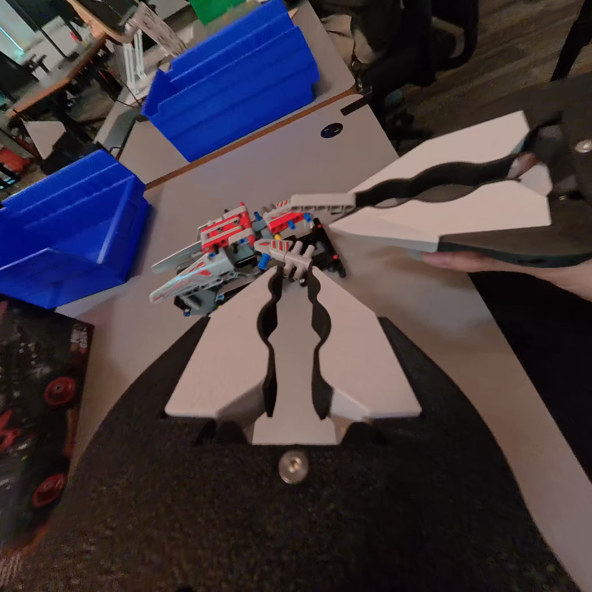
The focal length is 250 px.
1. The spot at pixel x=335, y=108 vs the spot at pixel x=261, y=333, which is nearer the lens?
The spot at pixel x=261, y=333.
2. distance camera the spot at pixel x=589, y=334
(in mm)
Around 187 millimetres.
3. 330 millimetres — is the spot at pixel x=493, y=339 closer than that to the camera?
Yes.
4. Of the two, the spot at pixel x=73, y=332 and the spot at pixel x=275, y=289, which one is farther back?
The spot at pixel x=73, y=332.
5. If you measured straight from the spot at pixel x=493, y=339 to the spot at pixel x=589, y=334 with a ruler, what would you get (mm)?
Around 71 millimetres.
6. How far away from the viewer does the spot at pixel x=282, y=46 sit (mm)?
Around 368 millimetres.
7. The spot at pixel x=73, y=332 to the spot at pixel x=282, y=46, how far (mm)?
Around 503 millimetres.
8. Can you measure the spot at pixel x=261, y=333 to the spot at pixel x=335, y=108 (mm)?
Around 458 millimetres.
